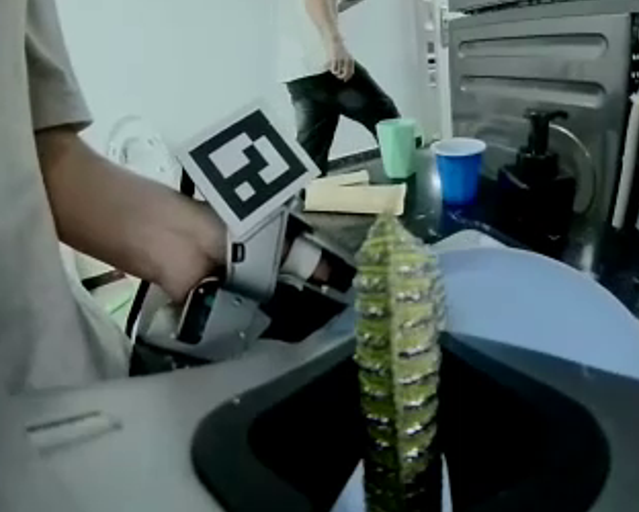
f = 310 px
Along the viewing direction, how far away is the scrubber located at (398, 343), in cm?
Its depth is about 8.1 cm.

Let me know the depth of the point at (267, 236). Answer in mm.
183 mm from the camera.

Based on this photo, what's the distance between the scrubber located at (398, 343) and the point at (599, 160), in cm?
It's about 62.8 cm.

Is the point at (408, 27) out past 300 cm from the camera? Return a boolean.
false

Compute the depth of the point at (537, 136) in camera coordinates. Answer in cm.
That's 24.2 cm.

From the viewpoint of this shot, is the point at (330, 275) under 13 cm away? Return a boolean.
false

